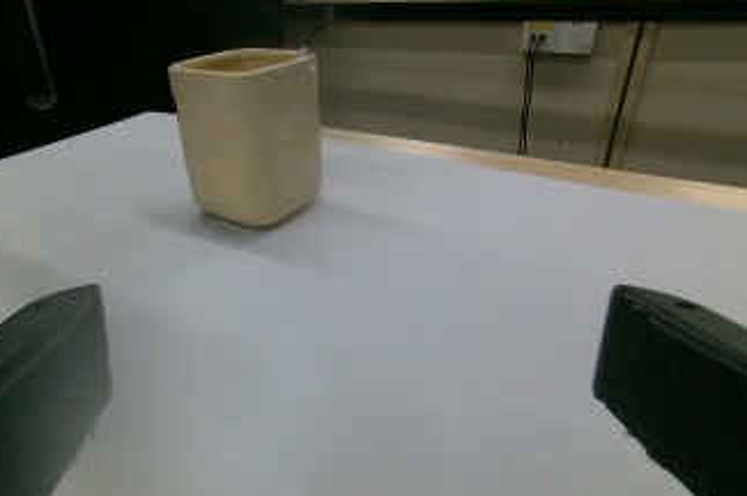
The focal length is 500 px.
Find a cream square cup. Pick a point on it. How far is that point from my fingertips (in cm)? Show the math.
Where the fingertips would meet: pixel (344, 297), depth ≈ 11.2 cm
Cream square cup: pixel (247, 90), depth ≈ 30.2 cm
Forward = object depth - fingertip depth = 30.2 - 11.2 = 19.0 cm
Right of the fingertips ≈ -4.4 cm
Down from the fingertips ≈ -11.4 cm
Distance = sqrt(forward^2 + right^2 + down^2) = sqrt(19.0^2 + (-4.4)^2 + (-11.4)^2) = 22.6 cm
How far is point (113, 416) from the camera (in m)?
0.217
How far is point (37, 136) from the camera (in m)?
0.869
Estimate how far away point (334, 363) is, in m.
0.237
